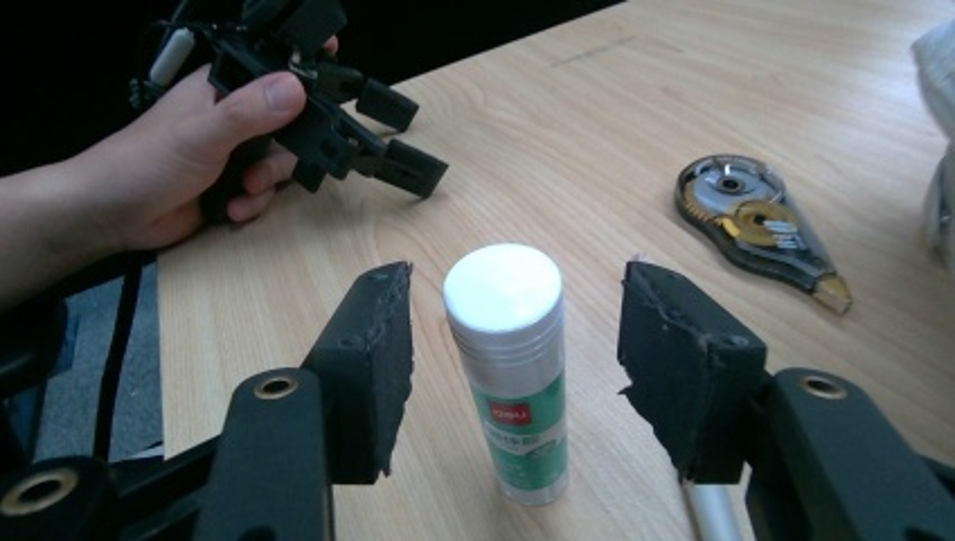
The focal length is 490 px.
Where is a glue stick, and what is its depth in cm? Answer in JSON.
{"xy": [512, 361], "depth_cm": 8.9}
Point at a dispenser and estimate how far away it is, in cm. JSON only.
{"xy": [757, 226], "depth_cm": 21.8}
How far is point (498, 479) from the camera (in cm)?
16.3
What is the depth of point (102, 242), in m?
0.271
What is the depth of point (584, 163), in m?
0.295
